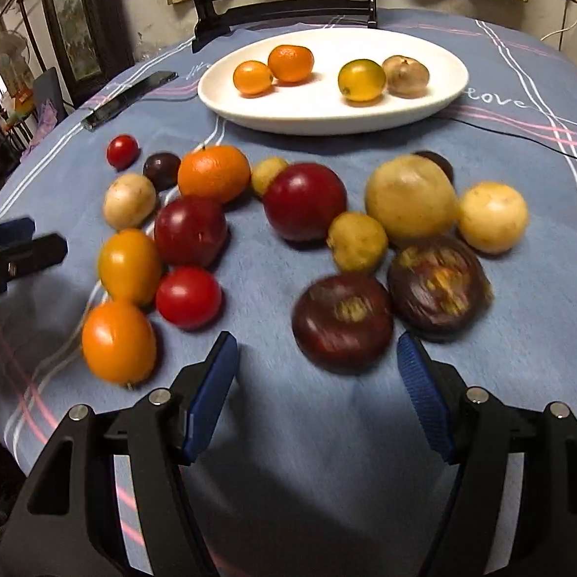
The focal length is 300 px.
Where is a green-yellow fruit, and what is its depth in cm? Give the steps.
Pixel: (357, 241)
Edges: (327, 241), (387, 243)
Size in pixels = sqrt((387 - 327)**2 + (243 - 241)**2) = 60 px
Real size ~ 2.7 cm
Depth = focal length * real size / size in pixels = 300 * 2.7 / 60 = 13.5 cm
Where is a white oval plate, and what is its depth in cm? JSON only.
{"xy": [330, 48], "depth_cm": 30.9}
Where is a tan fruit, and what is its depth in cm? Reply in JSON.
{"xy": [409, 194], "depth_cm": 12.8}
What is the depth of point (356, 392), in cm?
11.0
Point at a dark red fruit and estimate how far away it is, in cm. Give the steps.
Pixel: (305, 196)
Edges: (280, 235), (328, 168)
Size in pixels = sqrt((328 - 280)**2 + (235 - 168)**2) = 82 px
Real size ~ 4.0 cm
Depth = focal length * real size / size in pixels = 300 * 4.0 / 82 = 14.6 cm
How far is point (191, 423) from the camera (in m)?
0.066
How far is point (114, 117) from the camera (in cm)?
31.0
